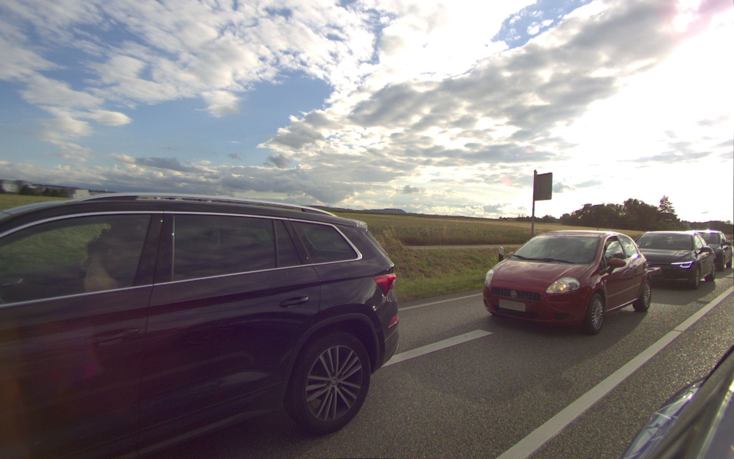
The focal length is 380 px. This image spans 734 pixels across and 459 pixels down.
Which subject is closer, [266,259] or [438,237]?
[266,259]

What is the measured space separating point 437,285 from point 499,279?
3462 millimetres

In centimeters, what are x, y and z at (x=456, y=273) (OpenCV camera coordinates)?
(341, 167, 1369)

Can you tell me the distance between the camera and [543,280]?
5.40 m

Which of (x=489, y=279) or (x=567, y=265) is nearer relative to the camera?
(x=567, y=265)

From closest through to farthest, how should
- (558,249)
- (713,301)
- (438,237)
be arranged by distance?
(558,249) < (713,301) < (438,237)

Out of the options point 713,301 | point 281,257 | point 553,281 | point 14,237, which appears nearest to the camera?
point 14,237

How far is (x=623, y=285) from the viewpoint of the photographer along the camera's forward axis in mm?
6049

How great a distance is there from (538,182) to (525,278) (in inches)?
423

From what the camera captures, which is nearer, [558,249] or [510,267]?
[510,267]

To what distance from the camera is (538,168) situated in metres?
15.0

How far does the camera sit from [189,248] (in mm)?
2319

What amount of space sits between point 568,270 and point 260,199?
4.66 m

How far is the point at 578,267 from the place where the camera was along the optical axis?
552 cm

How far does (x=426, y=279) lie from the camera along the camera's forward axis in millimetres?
11023

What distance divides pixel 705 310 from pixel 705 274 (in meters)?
4.25

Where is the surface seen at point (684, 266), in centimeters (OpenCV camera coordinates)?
(808, 101, 953)

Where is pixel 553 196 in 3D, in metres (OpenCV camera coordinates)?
(7.22, -1.04, 14.33)

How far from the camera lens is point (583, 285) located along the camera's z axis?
5246 mm

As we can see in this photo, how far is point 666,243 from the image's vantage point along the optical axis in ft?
39.0

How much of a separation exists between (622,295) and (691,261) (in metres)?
5.38

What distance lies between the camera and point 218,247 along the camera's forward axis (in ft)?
7.81

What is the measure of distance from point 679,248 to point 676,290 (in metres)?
1.62
